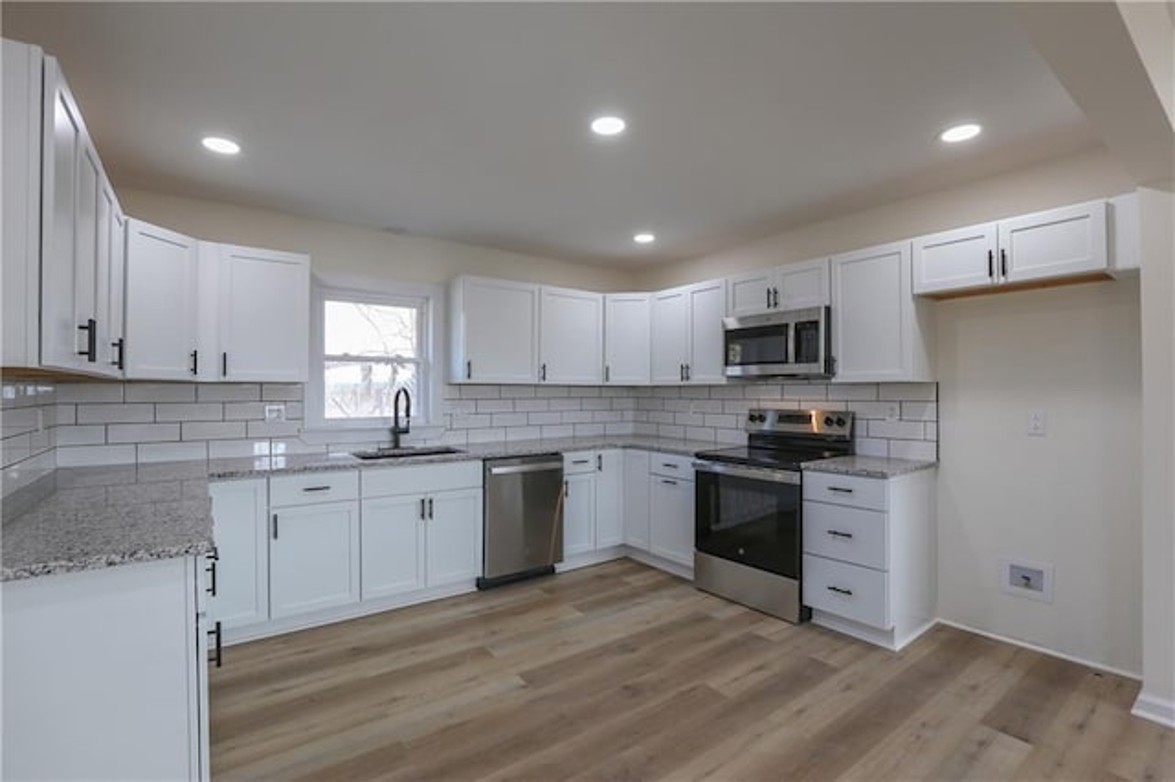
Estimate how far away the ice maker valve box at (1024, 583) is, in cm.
298.4
